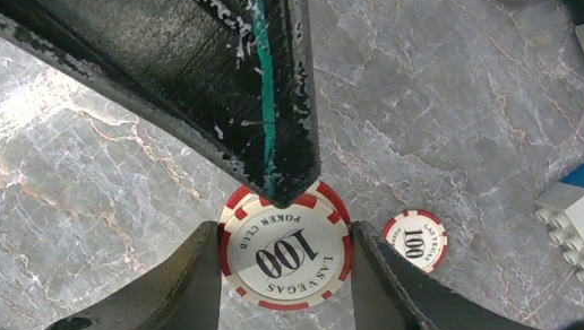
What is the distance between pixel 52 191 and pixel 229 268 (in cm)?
17.4

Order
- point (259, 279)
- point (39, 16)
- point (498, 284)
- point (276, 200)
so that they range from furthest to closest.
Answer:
point (498, 284) > point (259, 279) > point (276, 200) > point (39, 16)

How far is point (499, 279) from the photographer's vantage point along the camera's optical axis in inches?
11.66

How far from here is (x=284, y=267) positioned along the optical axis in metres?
0.14

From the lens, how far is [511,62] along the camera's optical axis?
28.3 centimetres

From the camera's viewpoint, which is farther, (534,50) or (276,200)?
(534,50)

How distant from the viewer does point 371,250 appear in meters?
0.11

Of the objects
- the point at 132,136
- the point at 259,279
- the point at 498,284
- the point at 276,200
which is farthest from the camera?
the point at 498,284

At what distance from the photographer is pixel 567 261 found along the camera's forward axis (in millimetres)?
297

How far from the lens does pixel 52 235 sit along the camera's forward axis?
0.28 metres

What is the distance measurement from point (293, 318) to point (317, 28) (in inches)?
6.66

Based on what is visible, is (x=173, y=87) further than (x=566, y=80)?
No

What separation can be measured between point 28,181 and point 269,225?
0.636ft

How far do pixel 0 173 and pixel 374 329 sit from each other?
25.2 cm

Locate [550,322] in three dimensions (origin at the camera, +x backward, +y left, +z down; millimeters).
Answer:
(-301, -162, 99)

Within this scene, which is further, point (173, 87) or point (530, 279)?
point (530, 279)

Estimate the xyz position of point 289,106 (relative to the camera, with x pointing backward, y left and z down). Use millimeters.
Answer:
(-93, 1, -11)

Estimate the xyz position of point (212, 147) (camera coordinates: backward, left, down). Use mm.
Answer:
(-94, 15, -3)

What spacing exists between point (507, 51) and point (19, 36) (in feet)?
0.89

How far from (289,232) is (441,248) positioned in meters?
0.17

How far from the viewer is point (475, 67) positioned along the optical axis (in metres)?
0.28

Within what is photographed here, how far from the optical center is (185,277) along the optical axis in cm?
9.6

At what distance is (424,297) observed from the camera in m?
0.09
